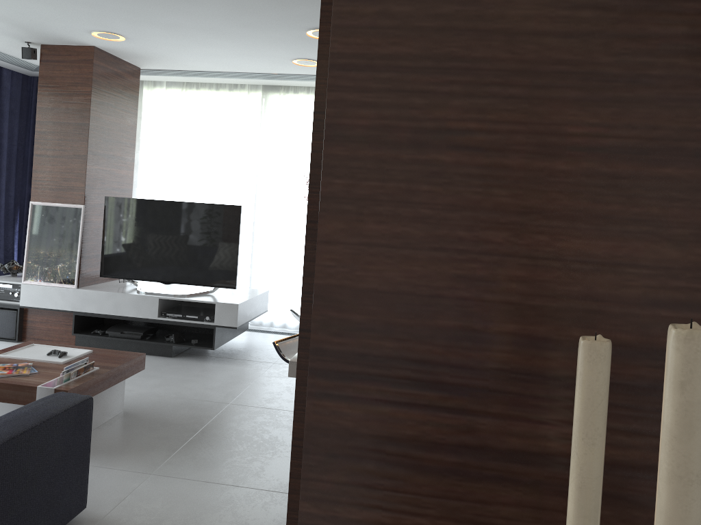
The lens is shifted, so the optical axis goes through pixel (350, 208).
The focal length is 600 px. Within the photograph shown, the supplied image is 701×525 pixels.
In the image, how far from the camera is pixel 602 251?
1.52ft

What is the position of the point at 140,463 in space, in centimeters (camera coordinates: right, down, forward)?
(-104, 127, 300)

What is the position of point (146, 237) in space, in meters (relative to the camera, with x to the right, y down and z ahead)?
(-1.75, 0.25, 5.18)

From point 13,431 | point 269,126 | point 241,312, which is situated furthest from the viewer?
point 269,126

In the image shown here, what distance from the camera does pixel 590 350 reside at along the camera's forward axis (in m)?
0.27

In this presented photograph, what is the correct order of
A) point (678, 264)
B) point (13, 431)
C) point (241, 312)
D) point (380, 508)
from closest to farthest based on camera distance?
point (678, 264) → point (380, 508) → point (13, 431) → point (241, 312)

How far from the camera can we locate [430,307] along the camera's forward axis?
1.58 ft

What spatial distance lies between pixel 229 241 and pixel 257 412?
5.42 feet

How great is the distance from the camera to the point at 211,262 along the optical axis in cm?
508

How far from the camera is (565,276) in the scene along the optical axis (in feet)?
1.53

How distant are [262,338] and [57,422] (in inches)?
146

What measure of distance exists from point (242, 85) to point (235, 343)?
8.85ft

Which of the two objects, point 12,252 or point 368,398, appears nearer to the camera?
point 368,398

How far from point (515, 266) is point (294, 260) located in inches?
234

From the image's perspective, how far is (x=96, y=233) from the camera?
531cm

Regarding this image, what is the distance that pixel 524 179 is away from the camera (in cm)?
47

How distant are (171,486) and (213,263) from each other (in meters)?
2.46

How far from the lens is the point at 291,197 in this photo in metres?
6.31

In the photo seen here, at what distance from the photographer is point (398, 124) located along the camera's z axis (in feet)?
1.60

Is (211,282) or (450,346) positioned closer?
(450,346)

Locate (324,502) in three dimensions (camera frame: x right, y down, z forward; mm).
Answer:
(-21, 240, 494)

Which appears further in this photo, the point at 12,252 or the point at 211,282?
the point at 12,252

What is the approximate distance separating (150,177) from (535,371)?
6578 millimetres
